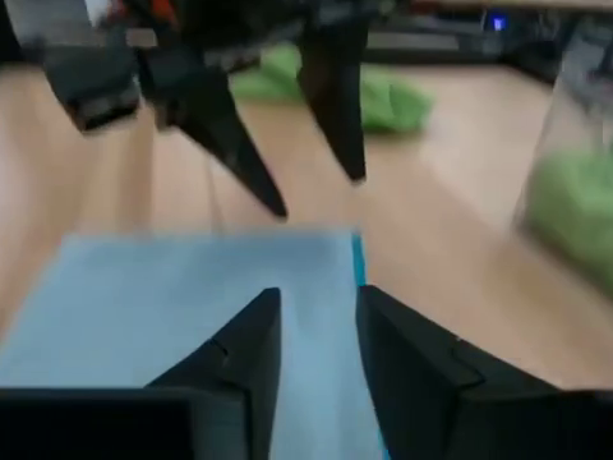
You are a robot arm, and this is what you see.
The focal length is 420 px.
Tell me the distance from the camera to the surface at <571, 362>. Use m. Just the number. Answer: 0.214
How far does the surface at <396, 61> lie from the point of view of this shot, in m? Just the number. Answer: 0.633
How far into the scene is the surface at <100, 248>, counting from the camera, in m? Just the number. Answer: 0.243
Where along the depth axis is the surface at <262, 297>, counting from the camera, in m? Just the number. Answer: 0.097
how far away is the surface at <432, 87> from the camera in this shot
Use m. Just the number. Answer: 0.566
